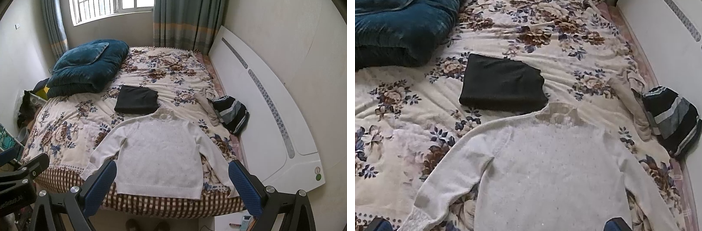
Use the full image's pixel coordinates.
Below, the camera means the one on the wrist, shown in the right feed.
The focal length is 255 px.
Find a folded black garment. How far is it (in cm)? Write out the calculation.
Pixel: (502, 83)
Edge pixels: (463, 79), (543, 91)
Apparent span = sqrt((543 - 463)**2 + (91 - 79)**2) = 81 px
Real span ~ 29.7 cm
Distance = focal length * real span / apparent span = 255 * 29.7 / 81 = 93.5 cm
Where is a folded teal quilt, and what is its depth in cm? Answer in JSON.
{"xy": [383, 24], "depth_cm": 88.0}
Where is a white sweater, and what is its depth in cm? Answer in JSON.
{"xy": [537, 187], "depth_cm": 75.6}
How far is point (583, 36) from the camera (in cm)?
113.3
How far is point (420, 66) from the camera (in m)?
1.004
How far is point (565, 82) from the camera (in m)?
0.982
